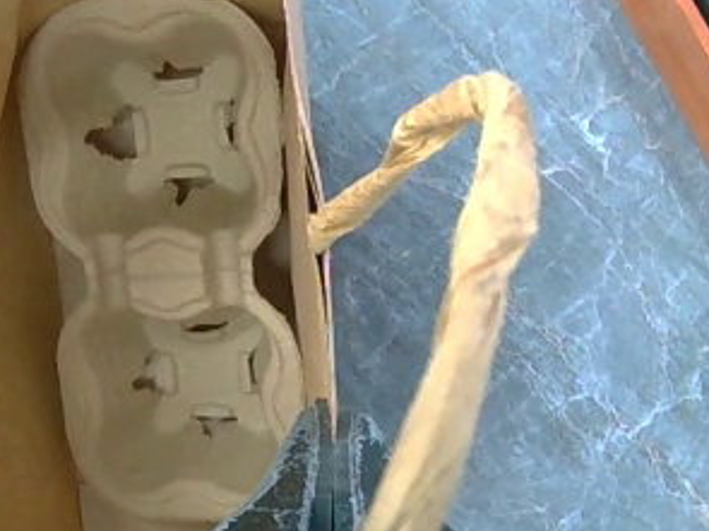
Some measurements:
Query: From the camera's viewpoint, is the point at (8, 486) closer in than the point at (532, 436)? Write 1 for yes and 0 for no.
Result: 1
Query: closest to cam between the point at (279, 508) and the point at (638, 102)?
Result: the point at (279, 508)
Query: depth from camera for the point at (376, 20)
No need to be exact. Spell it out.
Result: four hundred eighty millimetres
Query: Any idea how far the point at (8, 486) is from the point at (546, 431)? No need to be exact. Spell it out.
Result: two hundred seventy-six millimetres
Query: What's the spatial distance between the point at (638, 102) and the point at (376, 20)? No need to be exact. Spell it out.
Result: one hundred forty-two millimetres
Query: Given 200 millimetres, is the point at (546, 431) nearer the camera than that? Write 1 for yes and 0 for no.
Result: 0
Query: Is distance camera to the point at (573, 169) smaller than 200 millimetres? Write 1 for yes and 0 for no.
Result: 0
